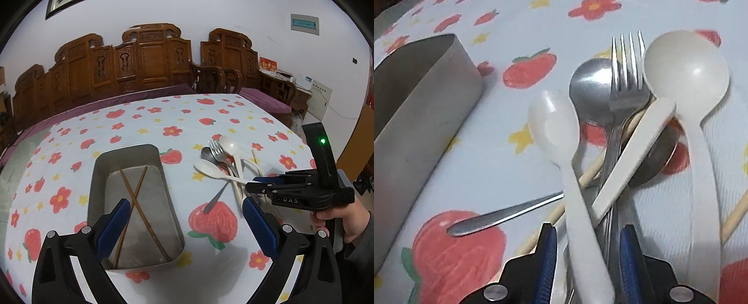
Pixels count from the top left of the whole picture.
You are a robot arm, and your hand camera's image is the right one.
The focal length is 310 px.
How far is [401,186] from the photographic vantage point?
19.6 cm

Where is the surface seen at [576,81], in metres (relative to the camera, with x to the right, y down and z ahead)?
(0.010, -0.046, 0.196)

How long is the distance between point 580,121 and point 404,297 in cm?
16.1

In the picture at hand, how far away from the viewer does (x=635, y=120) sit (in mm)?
171

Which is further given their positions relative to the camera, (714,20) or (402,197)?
(714,20)

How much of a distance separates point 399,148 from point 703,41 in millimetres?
212

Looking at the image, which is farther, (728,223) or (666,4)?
(666,4)

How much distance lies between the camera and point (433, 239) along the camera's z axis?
0.18 metres

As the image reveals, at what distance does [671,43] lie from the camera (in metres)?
0.18

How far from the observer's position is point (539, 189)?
0.18 m

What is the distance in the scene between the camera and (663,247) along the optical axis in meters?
0.13

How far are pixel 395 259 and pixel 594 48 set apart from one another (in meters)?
0.22

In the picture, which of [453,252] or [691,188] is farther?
[453,252]

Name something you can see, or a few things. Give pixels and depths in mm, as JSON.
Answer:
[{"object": "small white spoon", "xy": [570, 172], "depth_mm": 162}, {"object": "large white spoon", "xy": [685, 71], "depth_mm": 174}, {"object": "metal spoon", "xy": [592, 91], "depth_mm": 189}, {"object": "metal fork", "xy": [627, 71], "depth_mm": 180}]

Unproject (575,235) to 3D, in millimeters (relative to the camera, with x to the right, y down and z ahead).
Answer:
(6, 33, 121)

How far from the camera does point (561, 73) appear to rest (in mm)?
239

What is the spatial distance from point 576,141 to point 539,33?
0.16 meters

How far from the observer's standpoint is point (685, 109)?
0.17 m
